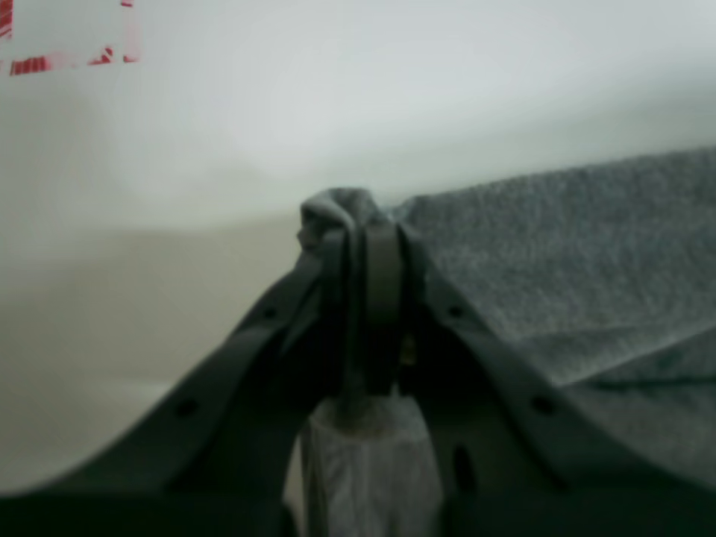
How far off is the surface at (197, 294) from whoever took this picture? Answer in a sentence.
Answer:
The surface at (197, 294) sits about 207 millimeters away.
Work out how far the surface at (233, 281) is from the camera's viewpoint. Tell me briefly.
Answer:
About 205 millimeters.
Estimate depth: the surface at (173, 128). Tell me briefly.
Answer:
216 millimeters from the camera.
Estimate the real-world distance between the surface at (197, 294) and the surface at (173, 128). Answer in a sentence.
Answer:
It comes to 88 millimeters.
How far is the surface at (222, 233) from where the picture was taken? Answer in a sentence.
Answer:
I'd say 207 millimeters.
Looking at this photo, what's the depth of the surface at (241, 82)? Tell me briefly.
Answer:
About 212 millimeters.
